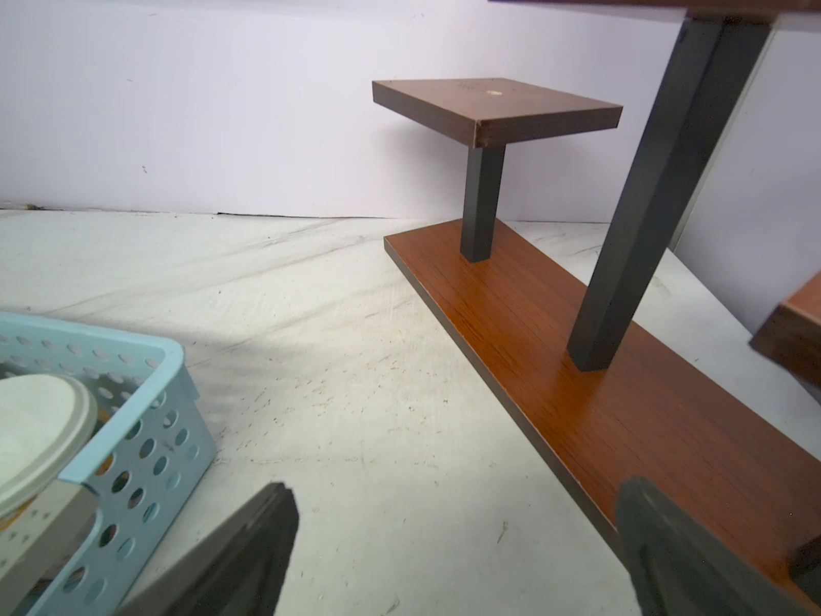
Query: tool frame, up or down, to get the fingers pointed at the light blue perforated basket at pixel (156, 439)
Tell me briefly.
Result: Go down.
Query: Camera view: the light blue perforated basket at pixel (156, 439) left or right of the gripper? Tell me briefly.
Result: The answer is left.
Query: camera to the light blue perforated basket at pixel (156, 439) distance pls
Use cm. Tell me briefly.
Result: I'd say 16.1cm.
